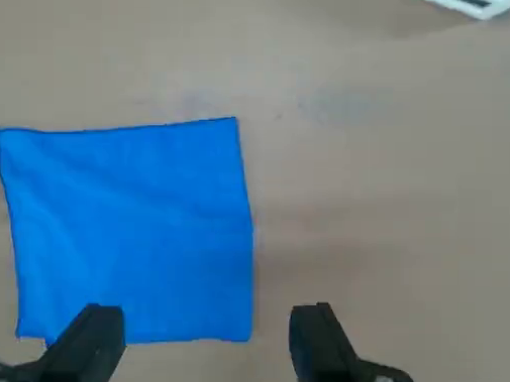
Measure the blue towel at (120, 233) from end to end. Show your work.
Real size ≈ 38.7 cm
Endpoints: (12, 238), (252, 228)
Size in pixels = √((252 − 12)² + (238 − 228)²) = 240 px
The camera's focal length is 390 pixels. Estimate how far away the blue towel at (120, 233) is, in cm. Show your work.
Depth = focal length × real size ÷ size in pixels = 390 × 38.7 ÷ 240 = 62.9 cm
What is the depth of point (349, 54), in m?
0.566
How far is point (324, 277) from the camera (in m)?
0.608
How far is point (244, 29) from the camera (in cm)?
57.0
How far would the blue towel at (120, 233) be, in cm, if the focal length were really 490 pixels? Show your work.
Depth = focal length × real size ÷ size in pixels = 490 × 38.7 ÷ 240 = 79.0 cm
